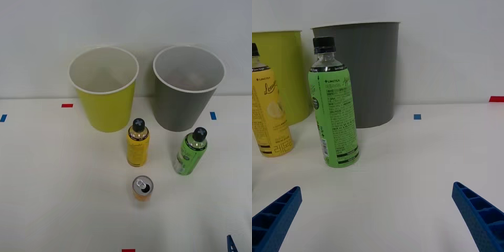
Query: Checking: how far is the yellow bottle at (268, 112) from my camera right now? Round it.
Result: about 0.37 meters
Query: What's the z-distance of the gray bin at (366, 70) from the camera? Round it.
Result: about 0.44 meters
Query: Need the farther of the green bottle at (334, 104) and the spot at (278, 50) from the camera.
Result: the spot at (278, 50)
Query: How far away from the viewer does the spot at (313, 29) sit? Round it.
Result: about 0.44 meters
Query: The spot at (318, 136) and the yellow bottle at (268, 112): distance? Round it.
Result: about 0.13 meters
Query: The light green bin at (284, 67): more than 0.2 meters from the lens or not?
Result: yes
